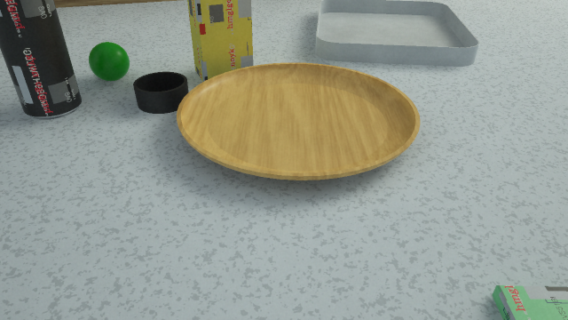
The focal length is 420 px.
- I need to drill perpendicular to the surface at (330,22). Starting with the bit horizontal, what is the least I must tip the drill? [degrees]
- 90°.
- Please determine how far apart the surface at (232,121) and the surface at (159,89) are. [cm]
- 11 centimeters.
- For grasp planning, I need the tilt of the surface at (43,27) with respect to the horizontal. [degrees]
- 90°.
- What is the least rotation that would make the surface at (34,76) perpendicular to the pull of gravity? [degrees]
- 90°.
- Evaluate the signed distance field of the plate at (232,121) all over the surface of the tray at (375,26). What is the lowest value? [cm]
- 6 centimeters.
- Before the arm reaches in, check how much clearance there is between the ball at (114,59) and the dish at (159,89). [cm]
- 4 centimeters.
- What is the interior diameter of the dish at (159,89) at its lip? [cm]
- 5 centimeters.
